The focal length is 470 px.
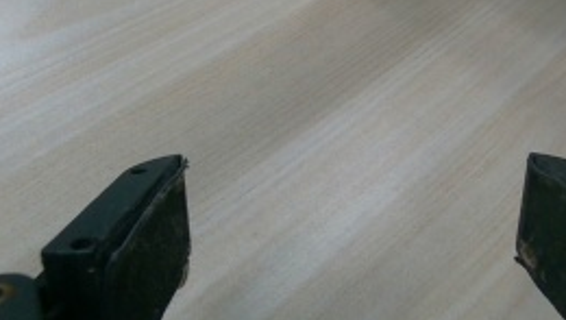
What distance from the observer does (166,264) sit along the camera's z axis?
8.7 centimetres

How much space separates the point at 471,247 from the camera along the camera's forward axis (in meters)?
0.133

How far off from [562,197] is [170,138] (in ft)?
0.374

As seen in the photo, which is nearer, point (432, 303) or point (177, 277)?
point (177, 277)

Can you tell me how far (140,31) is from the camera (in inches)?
6.94

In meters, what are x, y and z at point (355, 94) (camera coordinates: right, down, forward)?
(0.025, -0.023, 0.162)

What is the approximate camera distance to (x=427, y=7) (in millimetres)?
186

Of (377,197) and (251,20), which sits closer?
(377,197)

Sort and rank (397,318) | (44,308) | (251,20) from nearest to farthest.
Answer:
(44,308), (397,318), (251,20)

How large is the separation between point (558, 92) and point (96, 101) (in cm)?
16.0

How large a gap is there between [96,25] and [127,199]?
120 millimetres

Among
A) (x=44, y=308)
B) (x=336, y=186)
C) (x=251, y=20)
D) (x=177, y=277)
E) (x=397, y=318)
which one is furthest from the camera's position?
(x=251, y=20)

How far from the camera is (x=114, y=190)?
0.276 feet

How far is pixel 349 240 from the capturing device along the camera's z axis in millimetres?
134

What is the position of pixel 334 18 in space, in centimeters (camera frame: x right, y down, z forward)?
(2.0, -5.5, 18.1)

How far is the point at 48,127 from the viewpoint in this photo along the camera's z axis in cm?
15.4

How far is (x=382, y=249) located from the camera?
133mm

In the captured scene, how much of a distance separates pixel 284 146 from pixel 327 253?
0.122ft

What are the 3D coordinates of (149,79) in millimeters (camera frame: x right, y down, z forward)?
(-45, -28, 164)

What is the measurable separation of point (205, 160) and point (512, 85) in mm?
111

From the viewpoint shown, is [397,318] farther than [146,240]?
Yes

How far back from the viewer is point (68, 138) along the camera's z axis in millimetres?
152

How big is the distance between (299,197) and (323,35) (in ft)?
0.224
